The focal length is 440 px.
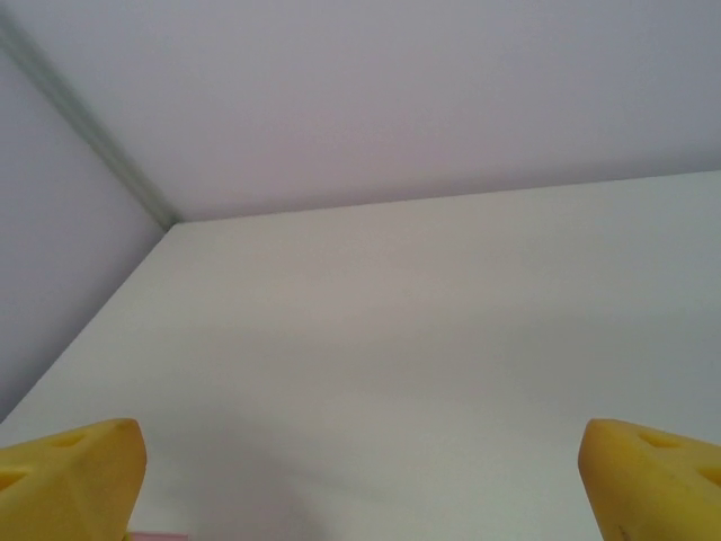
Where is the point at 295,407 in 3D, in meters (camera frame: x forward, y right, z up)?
(0.461, -0.070, -0.144)

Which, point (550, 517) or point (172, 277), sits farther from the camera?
point (172, 277)

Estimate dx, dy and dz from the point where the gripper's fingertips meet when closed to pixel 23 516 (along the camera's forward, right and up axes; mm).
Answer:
(-32, -49, 1)

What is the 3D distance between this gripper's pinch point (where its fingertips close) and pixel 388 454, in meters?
0.320

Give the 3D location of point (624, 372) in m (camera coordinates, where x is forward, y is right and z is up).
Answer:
(0.352, 0.211, -0.083)

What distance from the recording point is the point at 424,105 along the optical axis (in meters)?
0.556

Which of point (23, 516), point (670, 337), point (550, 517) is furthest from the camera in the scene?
point (670, 337)

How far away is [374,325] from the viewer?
49.5 cm

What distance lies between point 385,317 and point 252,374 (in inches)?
6.78

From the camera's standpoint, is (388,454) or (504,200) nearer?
(388,454)

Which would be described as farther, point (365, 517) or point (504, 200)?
point (504, 200)

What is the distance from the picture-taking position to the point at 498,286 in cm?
46.3

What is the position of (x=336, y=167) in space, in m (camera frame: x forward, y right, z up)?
(0.693, -0.042, 0.161)

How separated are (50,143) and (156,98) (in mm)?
211

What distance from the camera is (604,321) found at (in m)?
0.388

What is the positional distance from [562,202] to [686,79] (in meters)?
0.161

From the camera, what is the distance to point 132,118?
770 millimetres

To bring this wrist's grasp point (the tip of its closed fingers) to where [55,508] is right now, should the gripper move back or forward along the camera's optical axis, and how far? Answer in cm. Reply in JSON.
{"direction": "back", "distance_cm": 2.6}

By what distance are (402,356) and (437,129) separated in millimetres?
307

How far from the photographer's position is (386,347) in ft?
1.532

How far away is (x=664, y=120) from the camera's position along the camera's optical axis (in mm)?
471

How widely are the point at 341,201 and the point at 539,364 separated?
17.88 inches

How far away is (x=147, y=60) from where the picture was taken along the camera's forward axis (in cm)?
65.4

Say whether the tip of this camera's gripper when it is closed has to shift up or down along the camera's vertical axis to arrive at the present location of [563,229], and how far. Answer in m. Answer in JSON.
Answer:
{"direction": "up", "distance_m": 0.080}

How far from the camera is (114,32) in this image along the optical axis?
0.633 m

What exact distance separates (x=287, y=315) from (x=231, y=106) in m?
0.340

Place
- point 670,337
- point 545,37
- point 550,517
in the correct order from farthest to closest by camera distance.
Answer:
point 545,37 > point 670,337 > point 550,517
